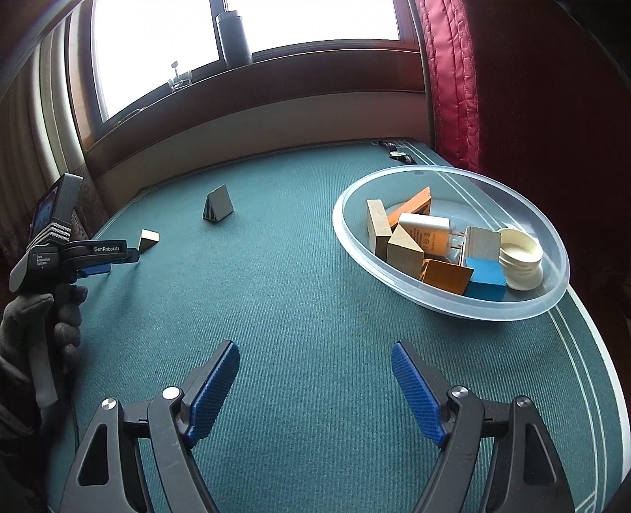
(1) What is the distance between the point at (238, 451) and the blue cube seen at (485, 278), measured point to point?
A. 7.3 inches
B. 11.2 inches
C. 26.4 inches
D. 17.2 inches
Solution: A
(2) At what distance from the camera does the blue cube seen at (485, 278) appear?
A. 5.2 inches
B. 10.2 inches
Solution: A
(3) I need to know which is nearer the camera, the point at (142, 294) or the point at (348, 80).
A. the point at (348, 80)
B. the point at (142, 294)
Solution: B
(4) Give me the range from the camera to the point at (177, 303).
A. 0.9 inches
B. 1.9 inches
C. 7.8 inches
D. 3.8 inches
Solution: C
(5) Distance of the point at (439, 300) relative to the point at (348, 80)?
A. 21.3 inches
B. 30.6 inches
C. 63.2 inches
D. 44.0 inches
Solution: A
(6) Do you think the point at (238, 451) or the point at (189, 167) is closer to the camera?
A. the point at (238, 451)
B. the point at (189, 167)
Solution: A
